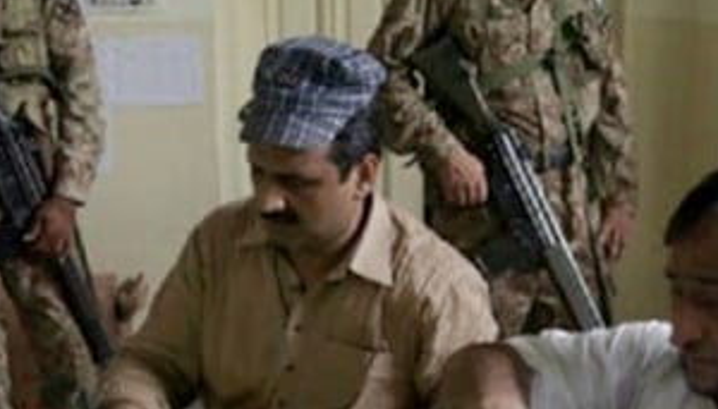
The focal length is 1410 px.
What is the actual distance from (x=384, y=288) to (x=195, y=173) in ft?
7.39

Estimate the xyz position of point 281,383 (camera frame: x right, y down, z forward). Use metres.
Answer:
(-0.10, 0.23, 1.83)

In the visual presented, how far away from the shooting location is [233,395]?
189 cm

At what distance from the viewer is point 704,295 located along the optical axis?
4.37ft

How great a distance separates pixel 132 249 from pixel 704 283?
283cm

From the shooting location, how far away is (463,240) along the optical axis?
3018mm

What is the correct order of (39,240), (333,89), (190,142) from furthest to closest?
(190,142), (39,240), (333,89)

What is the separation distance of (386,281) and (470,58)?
1.31 metres

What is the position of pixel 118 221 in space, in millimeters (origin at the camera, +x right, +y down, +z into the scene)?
(-659, 48, 3974)

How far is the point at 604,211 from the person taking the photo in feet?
10.5

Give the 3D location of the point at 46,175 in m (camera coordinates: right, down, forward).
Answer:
(-0.67, -0.06, 3.11)

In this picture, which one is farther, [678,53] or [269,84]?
[678,53]

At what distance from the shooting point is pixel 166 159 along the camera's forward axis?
13.0 feet

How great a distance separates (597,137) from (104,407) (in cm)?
169

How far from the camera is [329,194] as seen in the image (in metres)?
1.77

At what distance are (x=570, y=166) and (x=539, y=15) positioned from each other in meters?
0.34

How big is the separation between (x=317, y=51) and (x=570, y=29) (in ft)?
4.61

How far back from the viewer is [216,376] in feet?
6.21

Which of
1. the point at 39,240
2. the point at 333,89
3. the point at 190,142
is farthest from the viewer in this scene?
the point at 190,142

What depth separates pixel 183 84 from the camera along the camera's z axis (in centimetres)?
393

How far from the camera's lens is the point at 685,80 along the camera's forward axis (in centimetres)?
421

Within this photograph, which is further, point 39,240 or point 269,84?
point 39,240

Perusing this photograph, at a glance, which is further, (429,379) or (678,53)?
(678,53)
